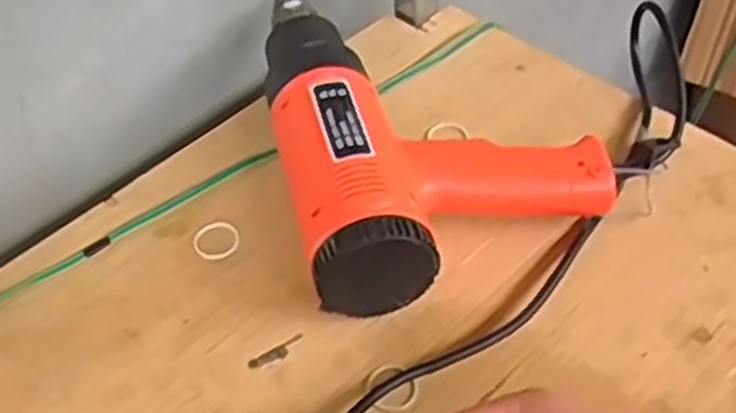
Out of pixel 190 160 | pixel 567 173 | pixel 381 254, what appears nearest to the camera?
pixel 381 254

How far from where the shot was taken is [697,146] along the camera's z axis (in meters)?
0.616

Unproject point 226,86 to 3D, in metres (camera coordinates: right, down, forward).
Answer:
(-0.113, -0.095, 0.747)

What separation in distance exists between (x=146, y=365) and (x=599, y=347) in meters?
0.258

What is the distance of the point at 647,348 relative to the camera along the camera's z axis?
0.509 metres

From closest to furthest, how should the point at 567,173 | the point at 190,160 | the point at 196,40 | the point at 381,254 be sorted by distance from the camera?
the point at 381,254, the point at 567,173, the point at 190,160, the point at 196,40

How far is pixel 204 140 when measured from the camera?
655 millimetres

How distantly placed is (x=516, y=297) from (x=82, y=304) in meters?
0.259

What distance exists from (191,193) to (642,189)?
29.2cm

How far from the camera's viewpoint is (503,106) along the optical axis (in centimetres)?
66.3

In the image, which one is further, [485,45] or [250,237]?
[485,45]

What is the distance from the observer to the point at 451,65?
68.6 centimetres

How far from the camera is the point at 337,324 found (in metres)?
0.538

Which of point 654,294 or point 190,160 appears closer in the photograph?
point 654,294

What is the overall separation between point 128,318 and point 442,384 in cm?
19.3

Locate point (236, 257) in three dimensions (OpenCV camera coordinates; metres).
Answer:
(-0.082, 0.032, 0.579)

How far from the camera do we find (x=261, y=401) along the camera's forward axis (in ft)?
1.650

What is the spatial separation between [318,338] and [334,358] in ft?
0.058

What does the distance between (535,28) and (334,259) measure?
60.5 cm

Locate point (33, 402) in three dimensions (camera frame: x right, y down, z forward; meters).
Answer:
(-0.185, 0.109, 0.514)

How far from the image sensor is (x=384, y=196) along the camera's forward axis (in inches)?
19.90

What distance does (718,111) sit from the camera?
52.90 inches

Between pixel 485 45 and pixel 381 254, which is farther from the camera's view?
pixel 485 45
